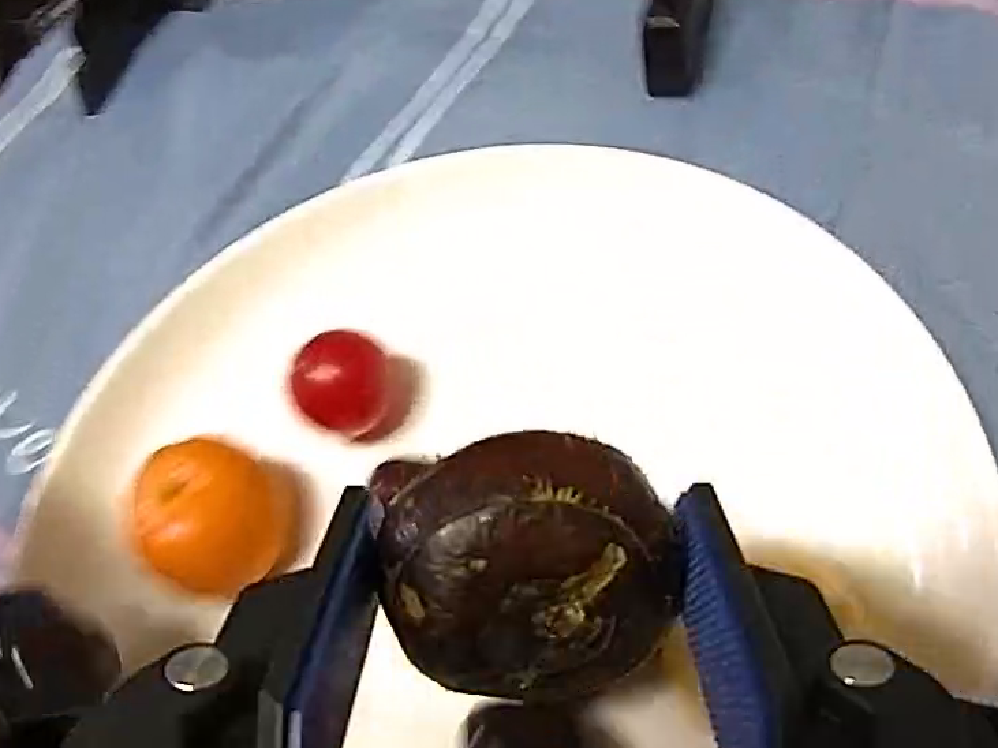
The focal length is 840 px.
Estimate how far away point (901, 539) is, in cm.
15.9
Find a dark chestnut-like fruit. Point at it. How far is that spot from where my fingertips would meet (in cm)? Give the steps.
Where the fingertips would meet: at (542, 526), depth ≈ 12.9 cm
Dark chestnut-like fruit: at (533, 558), depth ≈ 10.1 cm
Forward = object depth − fingertip depth = 10.1 − 12.9 = -2.8 cm
Right of the fingertips ≈ -0.1 cm
Down from the fingertips ≈ -0.4 cm
Total distance = √(forward² + right² + down²) = √((-2.8)² + (-0.1)² + (-0.4)²) = 2.8 cm
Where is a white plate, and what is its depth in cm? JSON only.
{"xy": [647, 306], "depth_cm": 22.0}
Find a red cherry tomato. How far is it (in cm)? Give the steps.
Pixel: (343, 373)
Edge pixels: (288, 384), (393, 384)
Apparent size = 393 − 288 = 105 px
Actual size ≈ 2.9 cm
Depth = focal length × actual size / apparent size = 840 × 2.9 / 105 = 23.2 cm
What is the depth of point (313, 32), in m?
0.384
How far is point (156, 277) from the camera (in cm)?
30.7
